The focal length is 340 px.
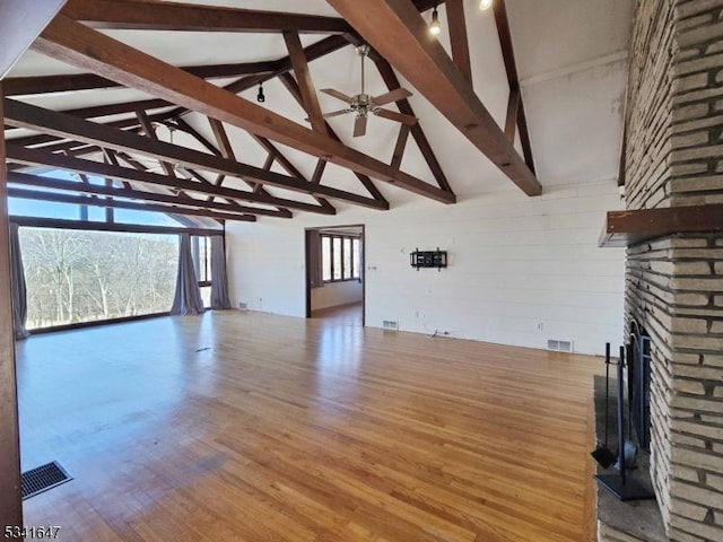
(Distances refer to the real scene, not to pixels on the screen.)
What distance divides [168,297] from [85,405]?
245 inches

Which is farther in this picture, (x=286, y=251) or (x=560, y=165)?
(x=286, y=251)

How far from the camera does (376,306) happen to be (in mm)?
7434

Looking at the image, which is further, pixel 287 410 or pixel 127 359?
pixel 127 359

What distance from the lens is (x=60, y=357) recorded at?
17.5ft

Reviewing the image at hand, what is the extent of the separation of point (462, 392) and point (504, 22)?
12.2ft

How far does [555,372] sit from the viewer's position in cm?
442

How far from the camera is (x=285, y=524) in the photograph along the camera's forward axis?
75.8 inches

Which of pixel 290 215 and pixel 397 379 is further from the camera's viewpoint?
pixel 290 215

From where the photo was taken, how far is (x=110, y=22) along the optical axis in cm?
191

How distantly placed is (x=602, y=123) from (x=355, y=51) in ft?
10.2

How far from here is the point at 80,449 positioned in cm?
271

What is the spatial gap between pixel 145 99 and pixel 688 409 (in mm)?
5823

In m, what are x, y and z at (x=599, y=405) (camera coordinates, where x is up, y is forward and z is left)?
(-1.17, 2.93, -2.05)

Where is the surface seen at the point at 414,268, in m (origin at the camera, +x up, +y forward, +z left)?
(0.06, 6.86, -1.06)

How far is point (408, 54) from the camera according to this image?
1.73 m

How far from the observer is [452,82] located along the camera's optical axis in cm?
202

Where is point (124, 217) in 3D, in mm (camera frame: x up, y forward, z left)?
(1271, 8047, 5605)

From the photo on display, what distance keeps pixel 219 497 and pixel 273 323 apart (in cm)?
582

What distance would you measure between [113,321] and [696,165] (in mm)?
10042

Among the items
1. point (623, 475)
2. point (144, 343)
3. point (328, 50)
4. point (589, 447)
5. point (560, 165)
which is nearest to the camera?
point (623, 475)

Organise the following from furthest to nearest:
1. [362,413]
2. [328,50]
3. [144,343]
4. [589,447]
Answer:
[144,343] > [328,50] > [362,413] > [589,447]

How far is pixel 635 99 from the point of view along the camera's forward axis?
2.67m
